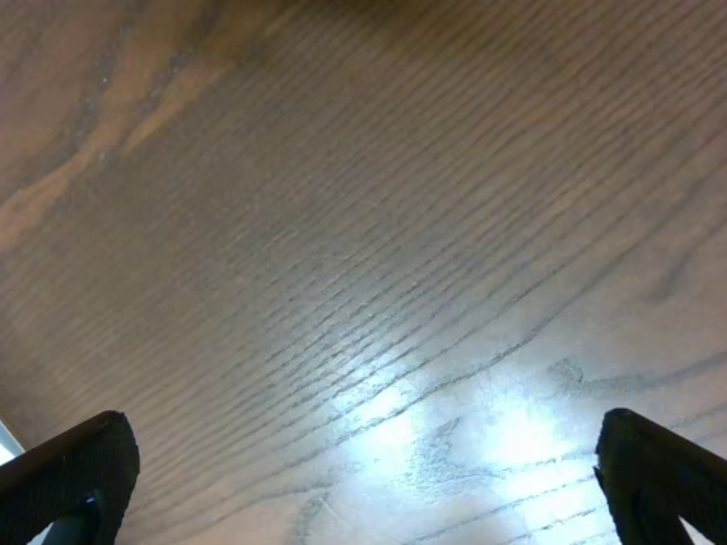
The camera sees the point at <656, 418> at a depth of 22.1 centimeters.
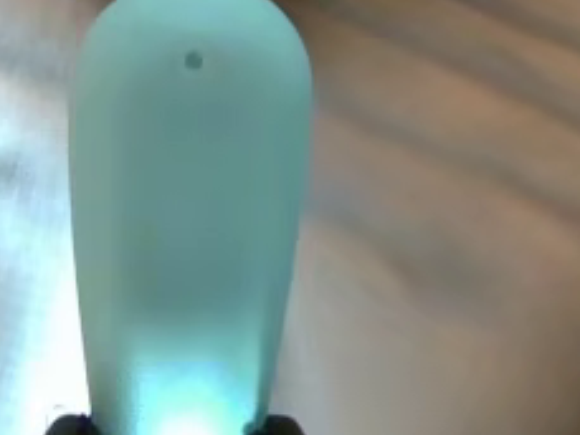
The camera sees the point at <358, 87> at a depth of 14.2 centimeters.
